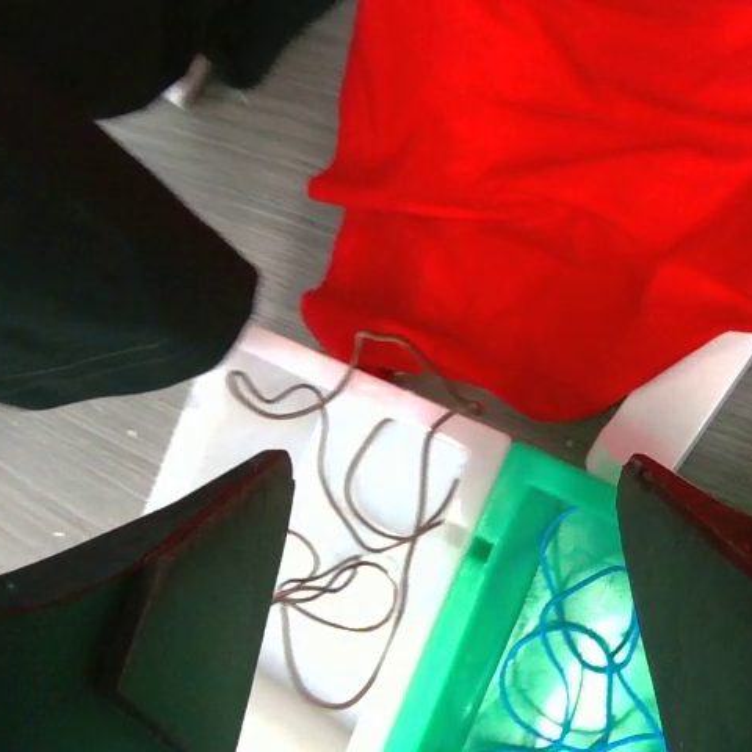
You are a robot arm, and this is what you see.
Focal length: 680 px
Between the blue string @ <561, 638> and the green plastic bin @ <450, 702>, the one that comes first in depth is the green plastic bin.
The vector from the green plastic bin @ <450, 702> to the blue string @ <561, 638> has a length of 67 mm.
